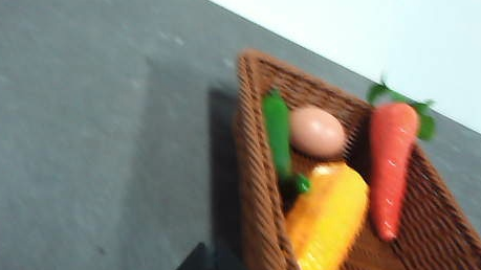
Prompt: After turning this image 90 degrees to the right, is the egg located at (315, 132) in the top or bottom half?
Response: bottom

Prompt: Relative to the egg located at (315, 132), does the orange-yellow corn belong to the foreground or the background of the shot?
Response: the foreground

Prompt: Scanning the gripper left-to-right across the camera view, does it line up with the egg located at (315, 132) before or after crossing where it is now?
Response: after

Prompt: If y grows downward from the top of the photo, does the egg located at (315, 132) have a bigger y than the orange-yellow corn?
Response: no

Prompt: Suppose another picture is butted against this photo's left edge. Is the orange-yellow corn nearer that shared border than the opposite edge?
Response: no

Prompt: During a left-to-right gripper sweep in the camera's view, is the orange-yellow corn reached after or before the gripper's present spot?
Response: after

